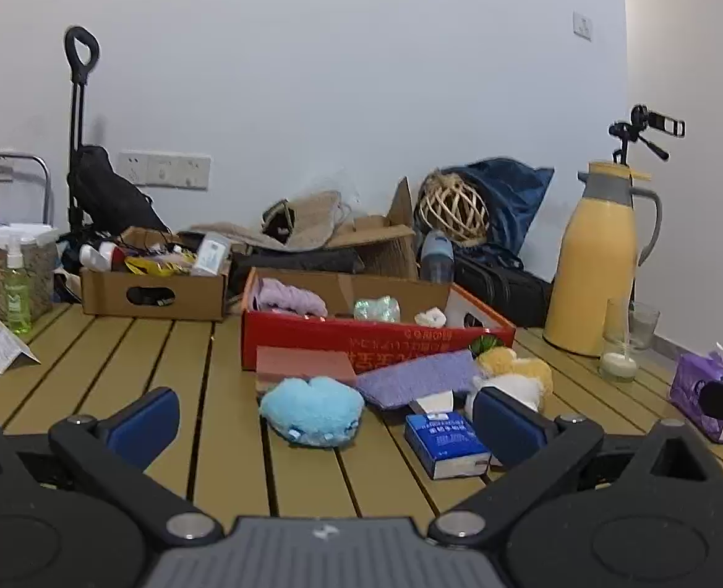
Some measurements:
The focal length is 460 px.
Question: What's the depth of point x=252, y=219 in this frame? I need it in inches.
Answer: Approximately 48.4 in

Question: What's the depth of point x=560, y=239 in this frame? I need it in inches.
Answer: Approximately 58.1 in

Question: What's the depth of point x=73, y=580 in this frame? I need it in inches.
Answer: Approximately 1.6 in

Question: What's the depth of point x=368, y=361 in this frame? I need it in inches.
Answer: Approximately 20.9 in

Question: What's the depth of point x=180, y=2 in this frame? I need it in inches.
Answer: Approximately 40.1 in

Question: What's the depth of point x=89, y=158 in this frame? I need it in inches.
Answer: Approximately 34.7 in

